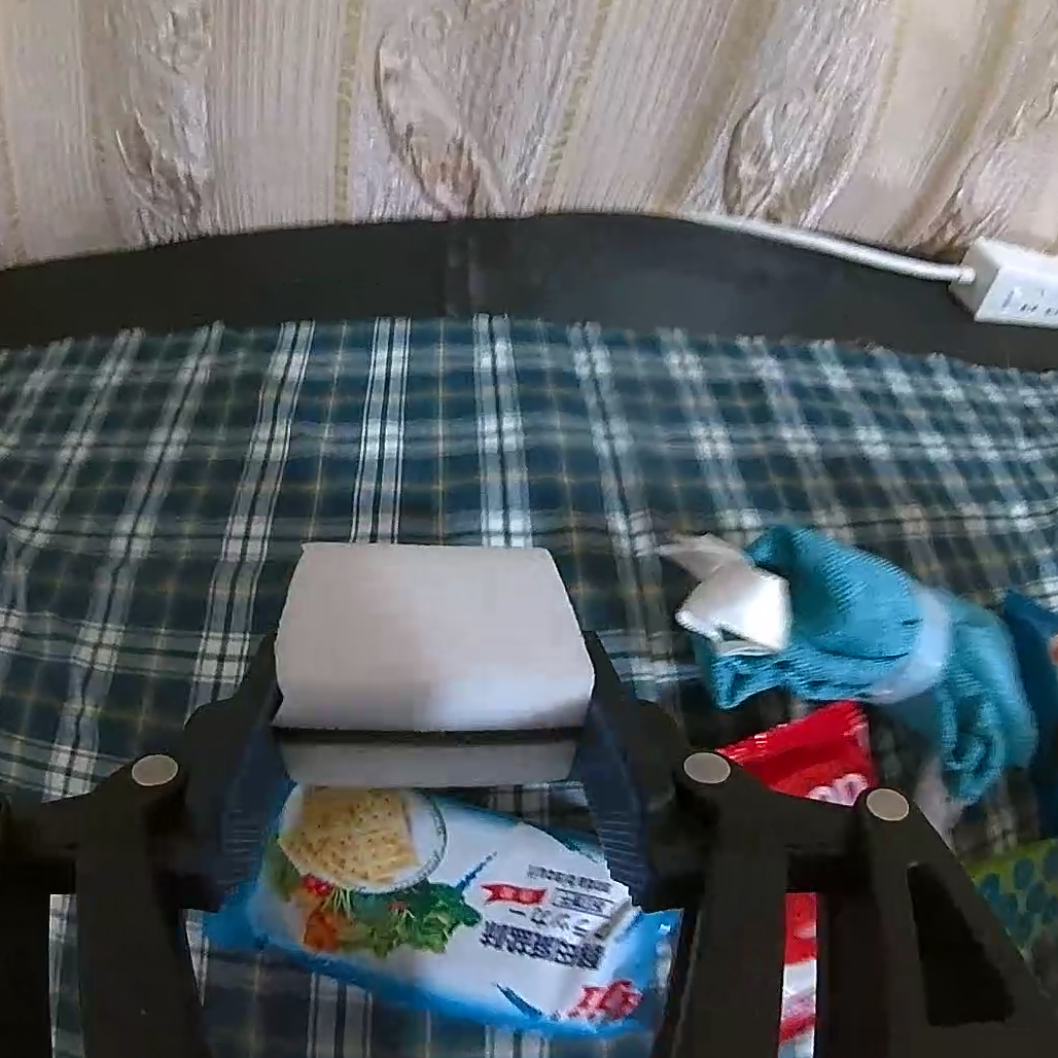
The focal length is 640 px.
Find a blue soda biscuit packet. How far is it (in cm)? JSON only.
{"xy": [443, 912], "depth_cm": 10.0}
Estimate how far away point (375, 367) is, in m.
0.230
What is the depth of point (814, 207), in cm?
28.2
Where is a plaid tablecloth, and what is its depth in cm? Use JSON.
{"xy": [21, 541], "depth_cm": 17.8}
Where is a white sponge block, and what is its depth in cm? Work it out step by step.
Location: (429, 655)
Edges: (276, 664), (591, 670)
Span in pixels = √((591 − 276)² + (670 − 664)²) = 315 px
Actual span ≈ 5.2 cm
Distance from the camera = focal length × actual span ÷ span in pixels = 640 × 5.2 ÷ 315 = 10.6 cm
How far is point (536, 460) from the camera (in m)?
0.197
